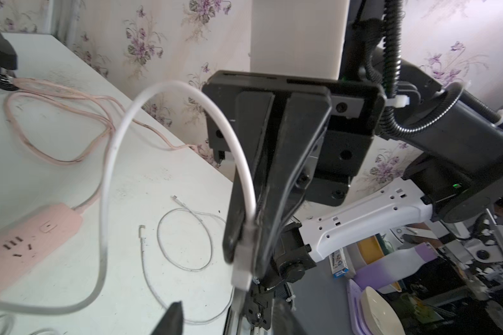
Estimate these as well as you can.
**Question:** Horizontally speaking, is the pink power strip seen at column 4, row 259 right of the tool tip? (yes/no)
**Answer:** no

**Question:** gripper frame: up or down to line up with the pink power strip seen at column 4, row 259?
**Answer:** Down.

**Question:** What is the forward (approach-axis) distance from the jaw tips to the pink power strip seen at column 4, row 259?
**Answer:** Approx. 11.8 cm.

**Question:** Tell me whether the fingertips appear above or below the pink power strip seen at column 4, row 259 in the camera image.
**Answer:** Below.

